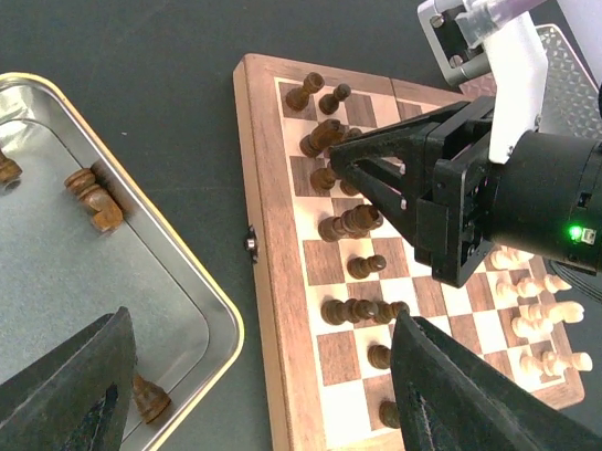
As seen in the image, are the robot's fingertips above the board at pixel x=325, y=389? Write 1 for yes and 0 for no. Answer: 1
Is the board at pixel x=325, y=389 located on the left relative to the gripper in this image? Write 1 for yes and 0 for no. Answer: 0
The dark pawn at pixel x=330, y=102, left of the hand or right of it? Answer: right
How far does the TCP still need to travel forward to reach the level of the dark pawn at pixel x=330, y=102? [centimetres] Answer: 25.5 cm
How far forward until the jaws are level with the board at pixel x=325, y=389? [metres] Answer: 0.113 m
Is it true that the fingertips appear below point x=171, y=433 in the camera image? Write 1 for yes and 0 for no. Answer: 0
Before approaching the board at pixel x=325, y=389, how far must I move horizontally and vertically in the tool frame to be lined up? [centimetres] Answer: right 3.6 cm / down 15.2 cm
